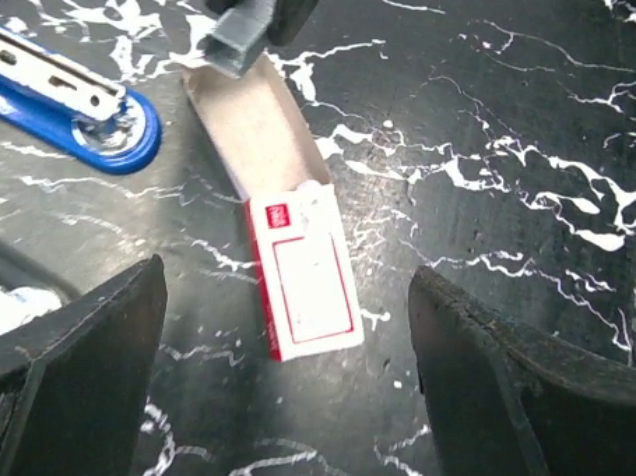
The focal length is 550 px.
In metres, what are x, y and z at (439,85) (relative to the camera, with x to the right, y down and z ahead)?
(0.061, -0.077, 0.274)

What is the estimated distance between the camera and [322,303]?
226 millimetres

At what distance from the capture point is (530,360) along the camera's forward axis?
8.5 centimetres

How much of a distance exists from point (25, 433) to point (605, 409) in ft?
0.233

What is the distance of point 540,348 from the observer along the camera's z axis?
91mm

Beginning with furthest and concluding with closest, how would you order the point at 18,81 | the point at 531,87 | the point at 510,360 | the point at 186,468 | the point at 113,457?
the point at 531,87 > the point at 186,468 > the point at 18,81 > the point at 113,457 > the point at 510,360

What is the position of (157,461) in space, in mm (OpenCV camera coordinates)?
(-64, 89, 219)

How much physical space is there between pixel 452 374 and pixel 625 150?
0.242 m

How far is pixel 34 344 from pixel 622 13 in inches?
13.52

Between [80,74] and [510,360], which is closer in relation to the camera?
[510,360]

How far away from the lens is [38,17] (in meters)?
0.232

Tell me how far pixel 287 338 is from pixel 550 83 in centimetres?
19.5

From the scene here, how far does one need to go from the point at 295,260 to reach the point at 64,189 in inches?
4.01

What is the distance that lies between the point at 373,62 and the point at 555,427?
8.96 inches

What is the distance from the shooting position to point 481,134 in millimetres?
276

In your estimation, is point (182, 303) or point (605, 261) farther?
point (605, 261)

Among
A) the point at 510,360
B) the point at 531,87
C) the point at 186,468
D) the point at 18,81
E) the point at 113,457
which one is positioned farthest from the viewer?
the point at 531,87

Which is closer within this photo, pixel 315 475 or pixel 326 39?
pixel 315 475

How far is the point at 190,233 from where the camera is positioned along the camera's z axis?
0.770 ft

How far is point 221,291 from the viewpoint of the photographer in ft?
0.769

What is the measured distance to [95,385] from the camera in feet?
0.322

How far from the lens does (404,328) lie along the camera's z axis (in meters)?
0.251

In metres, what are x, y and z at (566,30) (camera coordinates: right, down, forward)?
(0.135, -0.114, 0.298)
